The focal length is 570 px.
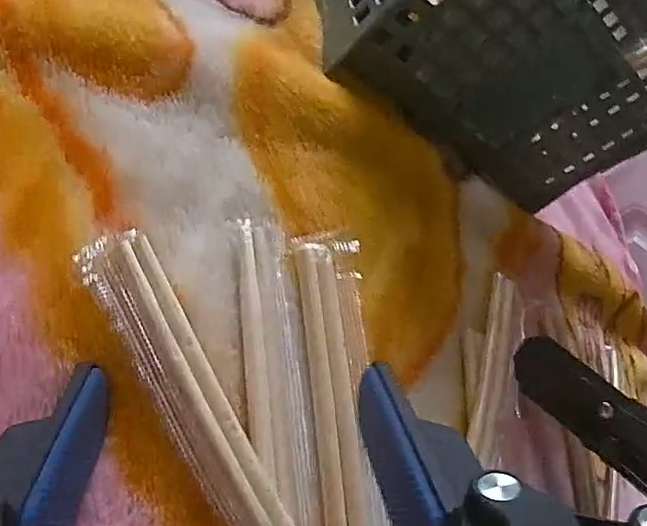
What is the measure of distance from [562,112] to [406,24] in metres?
0.101

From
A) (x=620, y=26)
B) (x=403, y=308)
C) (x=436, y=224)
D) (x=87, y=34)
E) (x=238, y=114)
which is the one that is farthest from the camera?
(x=620, y=26)

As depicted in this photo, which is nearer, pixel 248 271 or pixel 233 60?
pixel 248 271

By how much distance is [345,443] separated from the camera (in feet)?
0.508

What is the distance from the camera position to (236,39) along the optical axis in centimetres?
19.3

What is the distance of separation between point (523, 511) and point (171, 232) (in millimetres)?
105

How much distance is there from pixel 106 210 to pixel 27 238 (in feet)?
0.075

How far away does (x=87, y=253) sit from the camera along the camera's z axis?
121 millimetres

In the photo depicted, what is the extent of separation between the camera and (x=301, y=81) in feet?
0.673

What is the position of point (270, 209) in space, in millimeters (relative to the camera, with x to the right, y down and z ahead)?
(-16, -16, 172)

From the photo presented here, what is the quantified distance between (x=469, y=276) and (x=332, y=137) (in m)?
0.089

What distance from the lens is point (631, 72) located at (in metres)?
0.239

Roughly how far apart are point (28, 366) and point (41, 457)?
0.025m

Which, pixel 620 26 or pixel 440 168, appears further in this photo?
pixel 620 26

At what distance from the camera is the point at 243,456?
0.401 feet

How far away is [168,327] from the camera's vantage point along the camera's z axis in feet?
0.407

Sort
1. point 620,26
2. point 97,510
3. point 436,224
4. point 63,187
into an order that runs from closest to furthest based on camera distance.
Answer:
point 97,510
point 63,187
point 436,224
point 620,26

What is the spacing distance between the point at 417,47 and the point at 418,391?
14.0cm

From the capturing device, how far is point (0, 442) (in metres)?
0.084

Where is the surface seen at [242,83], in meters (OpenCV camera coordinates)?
(-0.026, -0.061, 0.183)

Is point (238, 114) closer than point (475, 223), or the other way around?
point (238, 114)

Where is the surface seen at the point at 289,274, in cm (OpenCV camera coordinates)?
(-1.0, 0.3, 16.7)

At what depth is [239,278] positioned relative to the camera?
15.2 centimetres
